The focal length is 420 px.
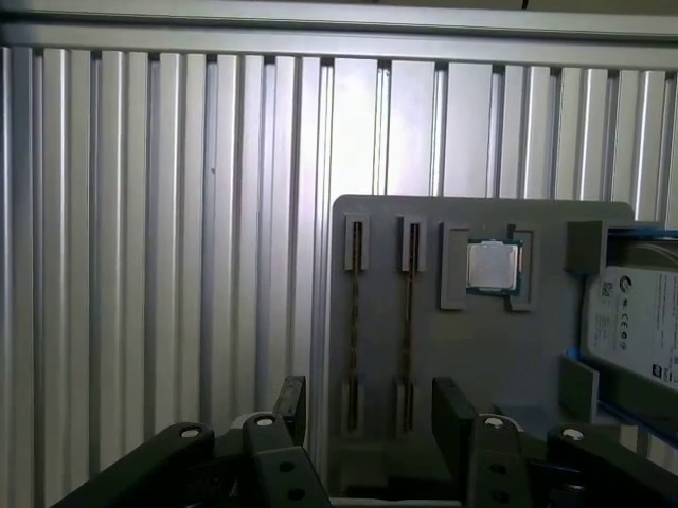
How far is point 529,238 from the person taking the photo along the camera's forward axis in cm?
27.5

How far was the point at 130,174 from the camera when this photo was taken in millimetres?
289

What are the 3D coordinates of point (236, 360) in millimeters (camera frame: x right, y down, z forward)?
(-73, 72, 295)

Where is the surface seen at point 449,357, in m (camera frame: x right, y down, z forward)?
(0.076, 0.068, 0.287)

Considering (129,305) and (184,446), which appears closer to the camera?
(184,446)

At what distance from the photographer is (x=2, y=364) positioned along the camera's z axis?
0.295m

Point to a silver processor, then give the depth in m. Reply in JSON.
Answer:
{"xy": [494, 265], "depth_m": 0.276}

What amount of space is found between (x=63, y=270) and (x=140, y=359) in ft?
0.273

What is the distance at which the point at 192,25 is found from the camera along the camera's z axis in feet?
0.942

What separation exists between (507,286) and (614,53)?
17.8cm

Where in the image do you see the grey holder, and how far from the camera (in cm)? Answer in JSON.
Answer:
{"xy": [424, 228], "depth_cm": 26.9}

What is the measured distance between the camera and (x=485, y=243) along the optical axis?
277 millimetres

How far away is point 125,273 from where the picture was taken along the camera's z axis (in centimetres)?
29.2

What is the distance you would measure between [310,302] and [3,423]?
23.8cm

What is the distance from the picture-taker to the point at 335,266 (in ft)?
0.934

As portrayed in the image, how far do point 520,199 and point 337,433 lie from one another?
0.205 m

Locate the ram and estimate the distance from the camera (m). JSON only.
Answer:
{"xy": [353, 324], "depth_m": 0.283}

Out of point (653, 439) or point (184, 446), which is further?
point (653, 439)

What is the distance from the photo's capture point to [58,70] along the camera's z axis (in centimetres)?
28.6
